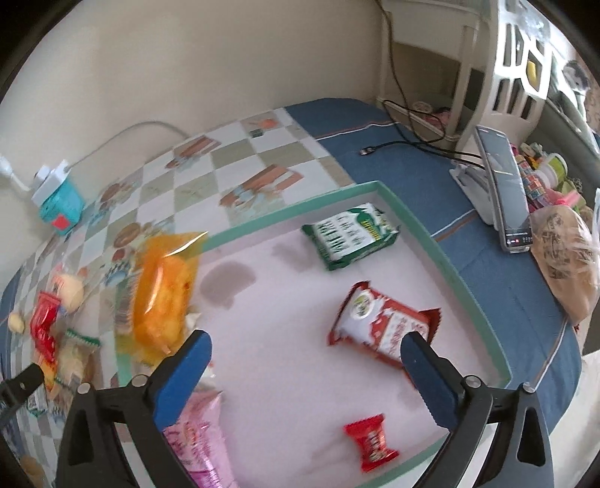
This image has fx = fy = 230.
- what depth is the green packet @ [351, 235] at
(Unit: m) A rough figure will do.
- About 0.19 metres
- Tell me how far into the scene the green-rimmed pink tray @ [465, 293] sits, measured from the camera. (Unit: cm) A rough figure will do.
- About 16 centimetres
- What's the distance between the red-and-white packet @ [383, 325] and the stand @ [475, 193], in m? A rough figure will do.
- About 0.25 metres
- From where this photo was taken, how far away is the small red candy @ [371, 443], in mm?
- About 116 millimetres
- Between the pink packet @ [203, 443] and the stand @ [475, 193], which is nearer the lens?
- The pink packet
